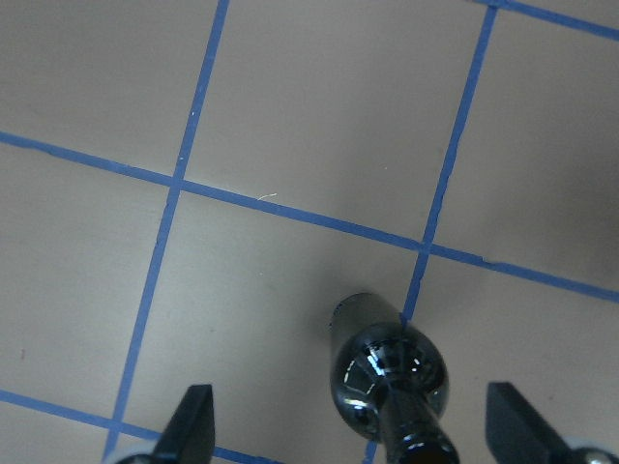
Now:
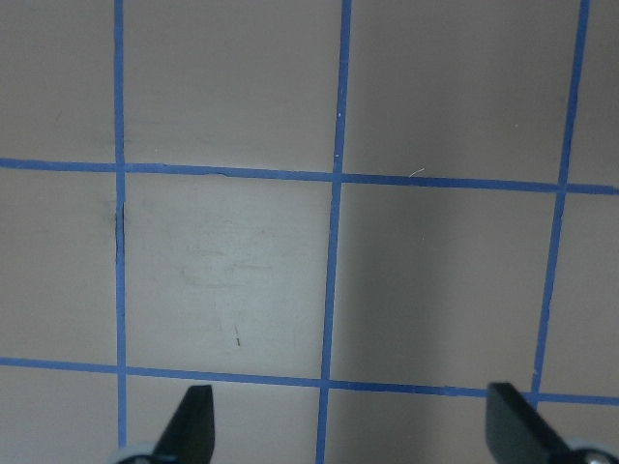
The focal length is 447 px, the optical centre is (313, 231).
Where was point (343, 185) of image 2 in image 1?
[182, 192]
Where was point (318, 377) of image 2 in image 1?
[109, 416]
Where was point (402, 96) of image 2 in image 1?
[266, 108]
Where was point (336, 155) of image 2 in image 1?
[180, 157]
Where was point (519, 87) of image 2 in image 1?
[396, 126]
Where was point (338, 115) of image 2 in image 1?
[192, 113]
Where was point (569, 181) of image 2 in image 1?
[434, 241]
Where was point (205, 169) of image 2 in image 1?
[28, 142]
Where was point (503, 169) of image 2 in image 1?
[364, 213]
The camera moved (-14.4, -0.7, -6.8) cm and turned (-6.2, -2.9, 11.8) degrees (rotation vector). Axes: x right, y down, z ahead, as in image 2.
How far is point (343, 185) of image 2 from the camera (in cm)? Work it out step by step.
Match in image 1: (182, 192)
Lens distortion: small
Without the rotation = (182, 192) rotated by (6.2, 2.9, -11.8) degrees = (195, 169)
Shift in x = 195 - 343 = -148 px
Pixels from centre = 195 - 313 = -118 px
Depth = (focal length · move right - pixels from centre · move ahead) / shift = (447 · (-14.4) - (-118) · (-6.8)) / (-148) = (-6436.8 - 802.4) / (-148) = -7239.2 / (-148) = 48.9 cm
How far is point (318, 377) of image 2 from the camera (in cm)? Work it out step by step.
Match in image 1: (109, 416)
Lens distortion: small
Without the rotation = (109, 416) rotated by (6.2, 2.9, -11.8) degrees = (178, 392)
Shift in x = 178 - 318 = -140 px
Pixels from centre = 178 - 313 = -135 px
Depth = (focal length · move right - pixels from centre · move ahead) / shift = (447 · (-14.4) - (-135) · (-6.8)) / (-140) = (-6436.8 - 918) / (-140) = -7354.8 / (-140) = 52.5 cm
